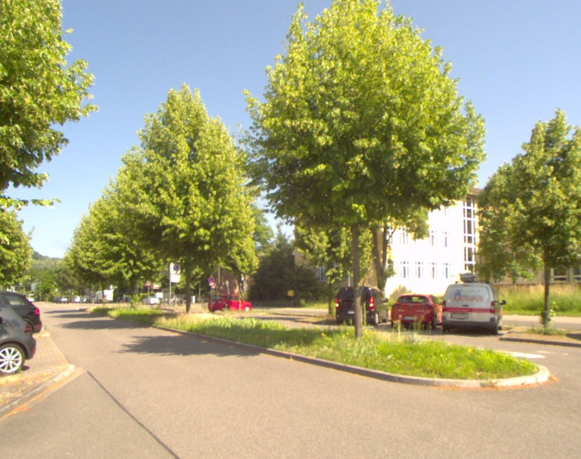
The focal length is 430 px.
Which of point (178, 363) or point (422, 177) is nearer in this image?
point (422, 177)

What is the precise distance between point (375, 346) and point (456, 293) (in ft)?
22.9

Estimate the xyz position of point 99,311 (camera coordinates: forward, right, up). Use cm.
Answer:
(3184, -1460, -626)

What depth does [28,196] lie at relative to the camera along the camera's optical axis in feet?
19.1

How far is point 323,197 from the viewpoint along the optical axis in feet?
29.9

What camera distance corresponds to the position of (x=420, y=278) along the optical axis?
1830 inches

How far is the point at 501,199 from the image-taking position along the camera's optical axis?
13663 mm

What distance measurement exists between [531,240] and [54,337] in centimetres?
1694

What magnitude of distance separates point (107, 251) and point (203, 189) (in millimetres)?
11788

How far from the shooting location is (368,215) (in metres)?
9.06

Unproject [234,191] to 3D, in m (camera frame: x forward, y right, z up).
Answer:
(19.44, -2.52, 1.61)

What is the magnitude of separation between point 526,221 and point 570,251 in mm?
1452

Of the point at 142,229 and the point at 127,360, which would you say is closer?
the point at 127,360

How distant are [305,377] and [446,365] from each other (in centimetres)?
244

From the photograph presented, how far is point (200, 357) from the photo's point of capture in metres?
10.2

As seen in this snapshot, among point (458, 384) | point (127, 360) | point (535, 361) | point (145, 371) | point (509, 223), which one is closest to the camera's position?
point (458, 384)

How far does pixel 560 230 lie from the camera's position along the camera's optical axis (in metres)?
12.9

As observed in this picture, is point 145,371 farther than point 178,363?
No

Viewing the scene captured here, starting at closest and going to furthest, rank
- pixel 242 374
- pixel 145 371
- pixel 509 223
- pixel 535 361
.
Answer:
pixel 242 374 → pixel 145 371 → pixel 535 361 → pixel 509 223

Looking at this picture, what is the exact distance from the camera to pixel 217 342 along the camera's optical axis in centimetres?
1210

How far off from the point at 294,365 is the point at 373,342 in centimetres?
180

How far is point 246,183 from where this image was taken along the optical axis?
9.15 meters

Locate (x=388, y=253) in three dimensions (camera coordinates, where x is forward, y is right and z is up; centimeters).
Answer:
(4439, 991, -263)
